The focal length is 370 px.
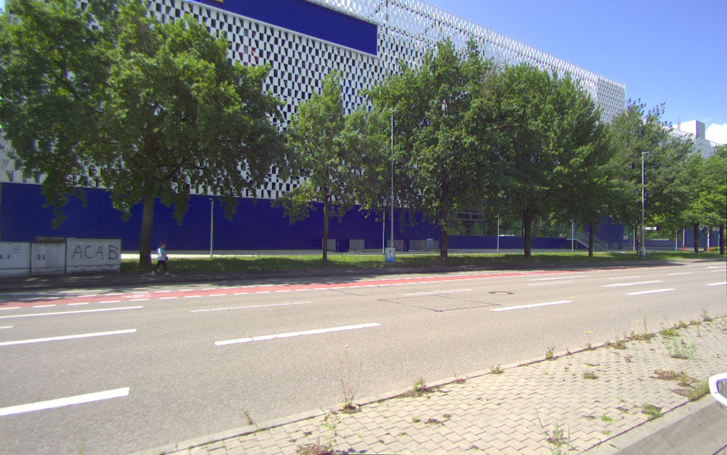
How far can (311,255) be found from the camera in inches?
1104

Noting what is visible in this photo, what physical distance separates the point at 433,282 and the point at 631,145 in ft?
133

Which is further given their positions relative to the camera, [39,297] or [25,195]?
[25,195]

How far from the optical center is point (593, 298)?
9889 mm

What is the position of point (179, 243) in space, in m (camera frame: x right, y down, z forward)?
(-16.10, 1.11, 32.16)

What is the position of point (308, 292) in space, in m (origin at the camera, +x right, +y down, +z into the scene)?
(-1.76, 1.84, 11.40)

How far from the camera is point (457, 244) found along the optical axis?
48515mm

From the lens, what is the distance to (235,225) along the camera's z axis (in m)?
34.5

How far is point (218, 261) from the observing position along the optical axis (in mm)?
22713

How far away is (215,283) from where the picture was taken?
1430 centimetres

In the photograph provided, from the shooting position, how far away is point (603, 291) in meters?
11.4

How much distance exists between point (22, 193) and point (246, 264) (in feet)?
63.6

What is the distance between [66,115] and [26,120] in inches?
48.6

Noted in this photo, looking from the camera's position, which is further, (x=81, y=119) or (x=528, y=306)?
(x=81, y=119)

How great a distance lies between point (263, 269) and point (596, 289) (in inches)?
640

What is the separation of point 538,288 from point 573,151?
21916 mm

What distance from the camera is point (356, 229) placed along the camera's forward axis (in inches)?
1613

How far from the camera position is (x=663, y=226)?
57035 millimetres

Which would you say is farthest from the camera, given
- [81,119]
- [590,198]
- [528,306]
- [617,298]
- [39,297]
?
[590,198]

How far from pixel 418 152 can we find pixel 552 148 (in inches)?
434

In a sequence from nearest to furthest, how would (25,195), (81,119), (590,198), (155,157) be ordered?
1. (81,119)
2. (155,157)
3. (25,195)
4. (590,198)

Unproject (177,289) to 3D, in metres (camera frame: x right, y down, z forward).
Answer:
(-6.36, 1.90, 12.52)

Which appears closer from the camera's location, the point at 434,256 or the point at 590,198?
the point at 434,256
